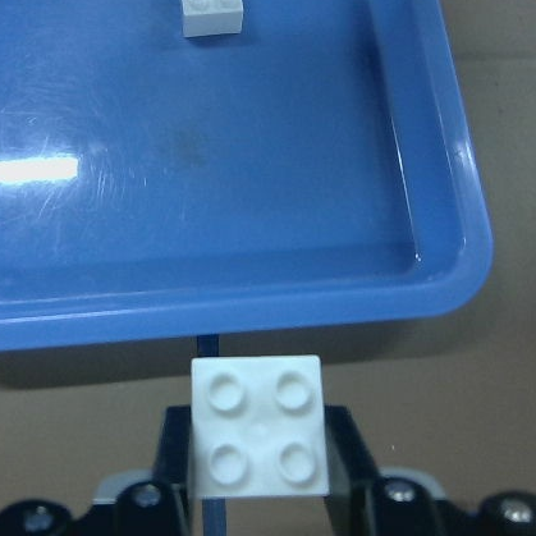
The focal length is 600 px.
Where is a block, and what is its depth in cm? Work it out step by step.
Position in the image: (259, 440)
Edge pixels: (257, 357), (260, 495)
Size in the image = sqrt((260 - 257)^2 + (495 - 357)^2) = 138 px
True size: about 3.2 cm
Depth = focal length * true size / size in the image = 600 * 3.2 / 138 = 13.9 cm
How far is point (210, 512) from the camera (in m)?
0.260
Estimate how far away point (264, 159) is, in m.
0.311
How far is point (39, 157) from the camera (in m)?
0.309
